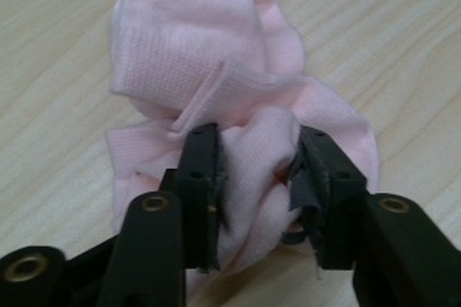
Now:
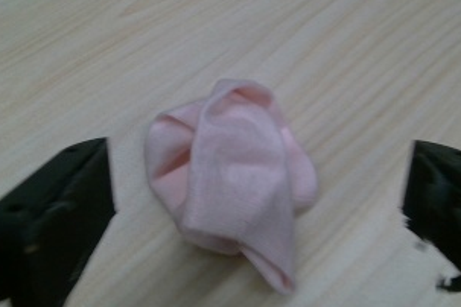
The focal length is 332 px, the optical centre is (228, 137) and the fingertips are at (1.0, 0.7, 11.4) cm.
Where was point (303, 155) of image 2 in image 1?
[290, 30]
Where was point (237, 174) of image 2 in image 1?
[185, 37]
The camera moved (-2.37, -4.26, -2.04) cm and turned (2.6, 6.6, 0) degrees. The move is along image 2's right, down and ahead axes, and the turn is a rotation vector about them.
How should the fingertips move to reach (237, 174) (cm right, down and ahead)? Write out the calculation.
Same point in image 1: (185, 37)
Lens distortion: small
With the camera's turn undone = (185, 37) rotated by (-2.6, -6.6, 0) degrees = (146, 51)
Parallax in y = 51 - 174 = -123 px
Pixels from centre = 51 - 137 = -86 px
Depth = (focal length * move down - pixels from centre * move ahead) / parallax = (332 * (-4.26) - (-86) * (-2.04)) / (-123) = (-1414.32 - 175.44) / (-123) = -1589.76 / (-123) = 12.9 cm
Right of the camera = (x - centre x) * depth / focal length = (237 - 228) * 12.9 / 332 = 0.3 cm
Down from the camera = (y - centre y) * depth / focal length = (174 - 137) * 12.9 / 332 = 1.4 cm
From the fingertips = (right, down, depth) - fingertips = (0.3, 1.4, 12.9) - (1.0, 0.7, 11.4) = (-0.7, 0.7, 1.5) cm
Between the fingers? maybe
